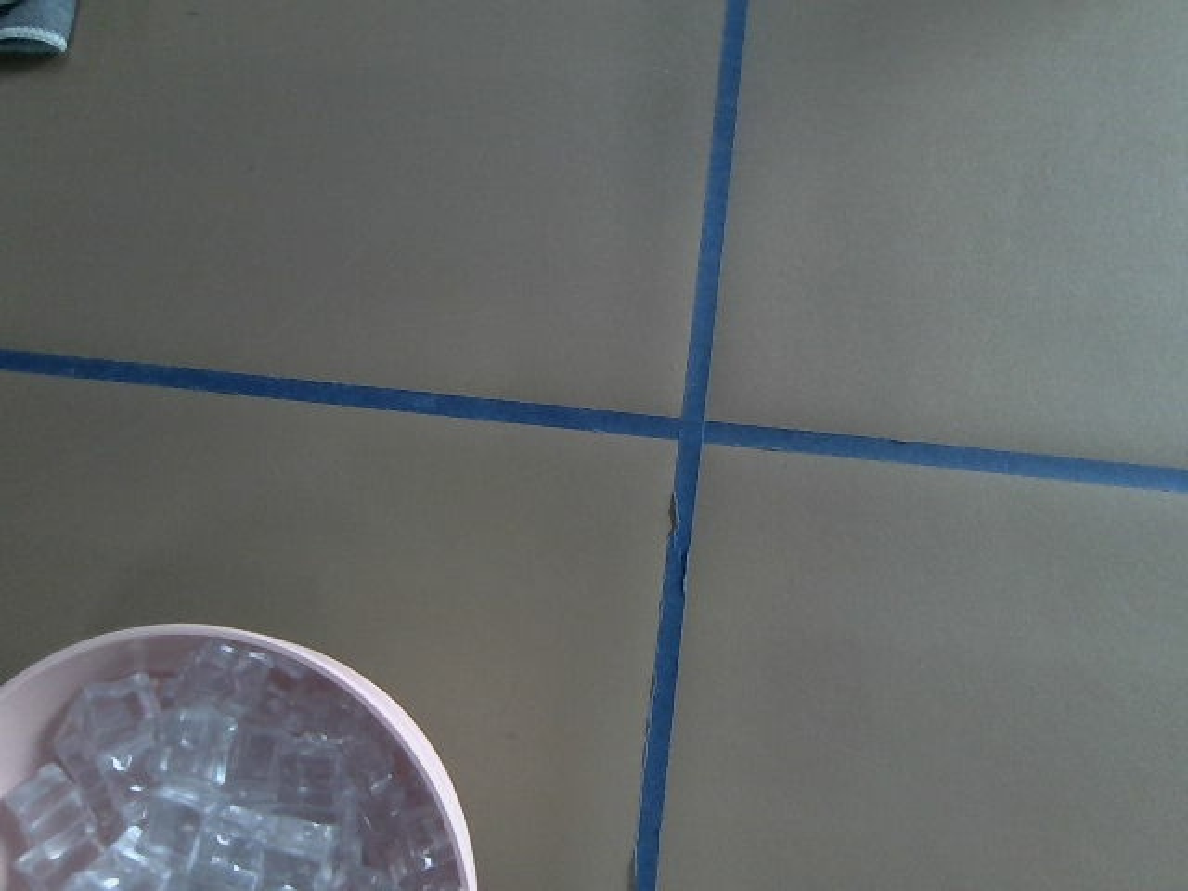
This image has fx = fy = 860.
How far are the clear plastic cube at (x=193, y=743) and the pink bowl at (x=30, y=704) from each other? Roughly 6 centimetres.
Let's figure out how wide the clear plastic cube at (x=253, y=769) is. Roughly 2 centimetres.
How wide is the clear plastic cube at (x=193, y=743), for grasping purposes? Roughly 3 centimetres.
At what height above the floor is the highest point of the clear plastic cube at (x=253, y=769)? Roughly 6 centimetres.
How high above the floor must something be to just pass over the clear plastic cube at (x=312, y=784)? Roughly 6 centimetres.
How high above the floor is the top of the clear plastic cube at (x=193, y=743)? Roughly 6 centimetres.
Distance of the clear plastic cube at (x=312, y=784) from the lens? Roughly 32 centimetres.
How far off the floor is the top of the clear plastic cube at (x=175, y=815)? Roughly 7 centimetres.
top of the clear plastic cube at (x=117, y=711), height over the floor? Roughly 6 centimetres.
